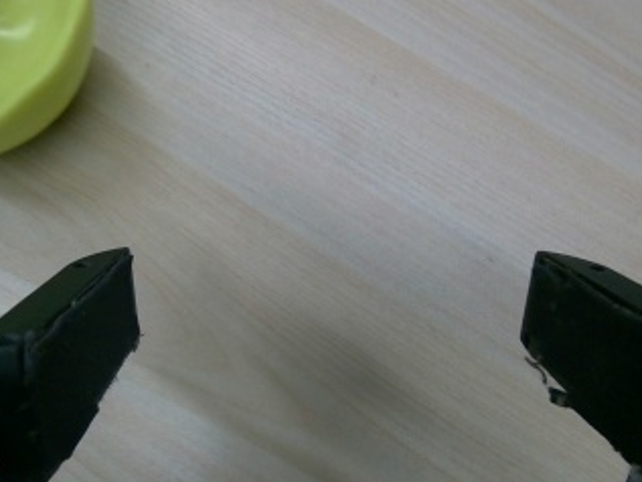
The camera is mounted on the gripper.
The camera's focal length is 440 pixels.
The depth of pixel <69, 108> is 5.8 inches.
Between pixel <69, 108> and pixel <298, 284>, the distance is 4.0 inches.
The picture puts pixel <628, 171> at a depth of 6.4 inches.
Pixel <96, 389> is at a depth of 2.9 inches.
